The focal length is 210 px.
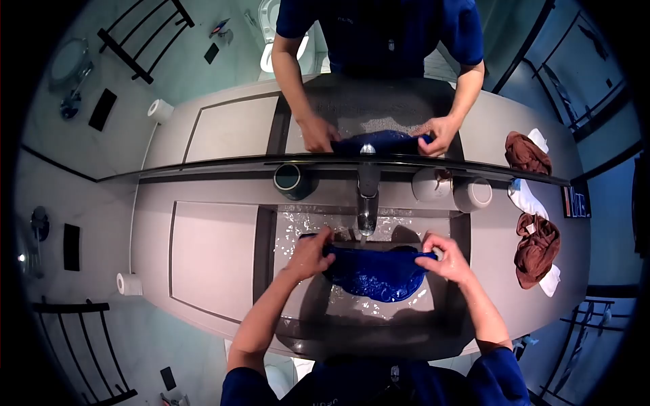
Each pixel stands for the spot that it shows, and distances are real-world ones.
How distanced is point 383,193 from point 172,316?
76.1cm

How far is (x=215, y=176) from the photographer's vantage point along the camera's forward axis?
24.43 inches

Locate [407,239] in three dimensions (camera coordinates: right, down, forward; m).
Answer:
(0.237, 0.108, 0.619)

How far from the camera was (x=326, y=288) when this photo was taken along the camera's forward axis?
0.625 metres

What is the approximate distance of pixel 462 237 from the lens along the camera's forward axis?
513mm

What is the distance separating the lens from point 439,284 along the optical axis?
593 mm

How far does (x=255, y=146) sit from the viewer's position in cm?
62.4

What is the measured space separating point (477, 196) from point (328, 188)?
373 millimetres

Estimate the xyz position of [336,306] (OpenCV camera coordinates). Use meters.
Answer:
(0.016, 0.320, 0.605)

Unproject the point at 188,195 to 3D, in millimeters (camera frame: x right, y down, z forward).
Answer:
(-501, -32, 600)

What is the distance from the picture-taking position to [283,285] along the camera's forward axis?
1.269 ft

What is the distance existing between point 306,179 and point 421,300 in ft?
1.747

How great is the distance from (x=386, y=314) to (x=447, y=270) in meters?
0.332

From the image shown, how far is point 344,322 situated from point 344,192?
404mm

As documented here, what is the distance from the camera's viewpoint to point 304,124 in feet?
1.549

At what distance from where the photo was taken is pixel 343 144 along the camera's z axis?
666 millimetres

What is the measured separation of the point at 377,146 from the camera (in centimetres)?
64.6

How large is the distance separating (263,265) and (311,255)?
0.325 metres
